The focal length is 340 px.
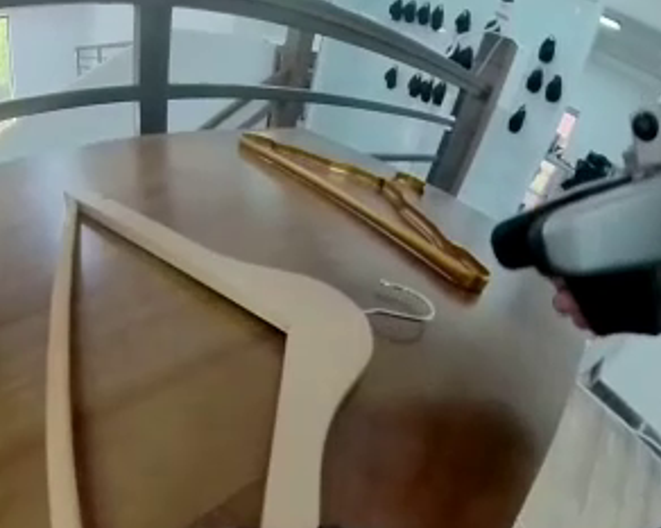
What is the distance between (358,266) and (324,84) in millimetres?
4631

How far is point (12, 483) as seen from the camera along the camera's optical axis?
75 millimetres

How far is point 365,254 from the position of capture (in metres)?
0.30

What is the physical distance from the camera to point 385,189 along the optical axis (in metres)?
0.47

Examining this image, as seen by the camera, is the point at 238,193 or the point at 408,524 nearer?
the point at 408,524

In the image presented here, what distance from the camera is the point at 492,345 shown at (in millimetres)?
238

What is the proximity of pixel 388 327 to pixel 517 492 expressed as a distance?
12.3cm

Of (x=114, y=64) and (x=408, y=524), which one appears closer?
(x=408, y=524)

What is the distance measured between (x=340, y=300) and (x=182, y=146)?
379 mm

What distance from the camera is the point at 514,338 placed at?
0.836ft

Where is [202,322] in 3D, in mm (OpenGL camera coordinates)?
(-71, -31, -178)

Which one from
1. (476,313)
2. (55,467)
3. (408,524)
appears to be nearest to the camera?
(55,467)

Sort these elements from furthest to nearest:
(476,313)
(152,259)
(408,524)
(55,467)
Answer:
(476,313) > (152,259) > (408,524) > (55,467)

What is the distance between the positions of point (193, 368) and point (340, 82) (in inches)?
183.54

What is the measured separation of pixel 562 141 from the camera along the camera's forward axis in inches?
204.32

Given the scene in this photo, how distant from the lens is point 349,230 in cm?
33.2

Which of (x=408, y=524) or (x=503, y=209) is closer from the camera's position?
(x=408, y=524)

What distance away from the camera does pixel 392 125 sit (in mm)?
4115

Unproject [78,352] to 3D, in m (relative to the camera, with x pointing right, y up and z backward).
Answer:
(-0.125, -0.038, -0.137)

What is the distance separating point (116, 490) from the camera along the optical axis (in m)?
0.09

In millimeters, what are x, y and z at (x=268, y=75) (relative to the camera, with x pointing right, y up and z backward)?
(-418, 1411, -2472)

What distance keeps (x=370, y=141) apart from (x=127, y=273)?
174.74 inches

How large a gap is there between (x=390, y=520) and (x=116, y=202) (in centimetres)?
31.3
